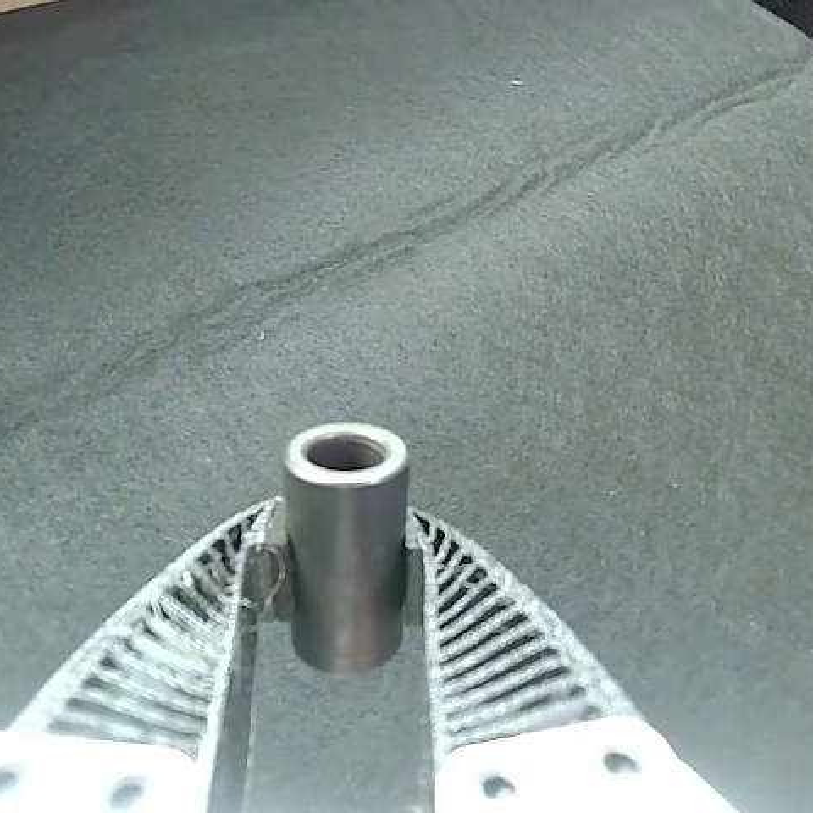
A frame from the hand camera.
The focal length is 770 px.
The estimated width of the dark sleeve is 0.018 metres.
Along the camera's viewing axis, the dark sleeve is 0.118 metres out.
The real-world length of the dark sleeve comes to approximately 0.041 metres.
